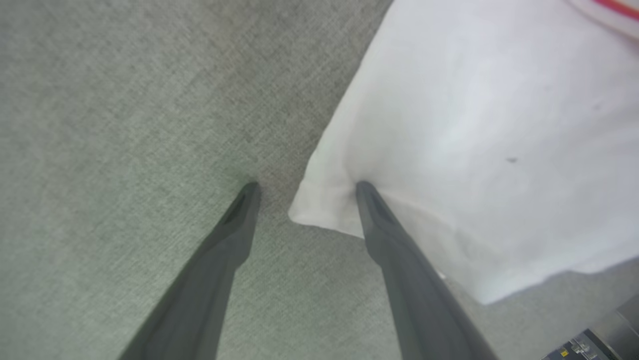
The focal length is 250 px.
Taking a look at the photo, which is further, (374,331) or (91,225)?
(374,331)

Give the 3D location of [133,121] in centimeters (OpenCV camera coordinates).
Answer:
(-5.9, -1.7, 7.6)

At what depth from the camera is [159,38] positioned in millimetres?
68

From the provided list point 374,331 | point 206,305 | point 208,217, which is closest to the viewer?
point 206,305

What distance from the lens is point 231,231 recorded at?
77 millimetres

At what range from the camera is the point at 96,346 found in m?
0.116

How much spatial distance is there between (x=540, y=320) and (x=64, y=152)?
235mm

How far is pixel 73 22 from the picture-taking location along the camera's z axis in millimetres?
66

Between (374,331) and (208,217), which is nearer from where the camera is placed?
(208,217)

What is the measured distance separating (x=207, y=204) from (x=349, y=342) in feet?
0.314

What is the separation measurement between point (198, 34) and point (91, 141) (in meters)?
0.052

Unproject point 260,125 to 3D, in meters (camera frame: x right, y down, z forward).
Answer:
(-0.019, -0.016, 0.080)

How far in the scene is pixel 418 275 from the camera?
0.064 metres

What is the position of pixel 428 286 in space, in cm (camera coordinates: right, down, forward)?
(2.8, 2.9, 6.1)

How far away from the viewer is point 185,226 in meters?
0.090

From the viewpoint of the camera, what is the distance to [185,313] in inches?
2.23

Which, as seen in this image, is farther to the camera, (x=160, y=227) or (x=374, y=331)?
(x=374, y=331)

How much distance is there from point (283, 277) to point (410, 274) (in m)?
0.054

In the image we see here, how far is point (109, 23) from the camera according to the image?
67 mm

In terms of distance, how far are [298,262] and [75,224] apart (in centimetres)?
8.7

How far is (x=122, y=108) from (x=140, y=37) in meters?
0.023

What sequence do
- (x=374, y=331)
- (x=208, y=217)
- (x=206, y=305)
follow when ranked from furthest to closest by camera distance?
(x=374, y=331)
(x=208, y=217)
(x=206, y=305)

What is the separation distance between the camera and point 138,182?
84mm
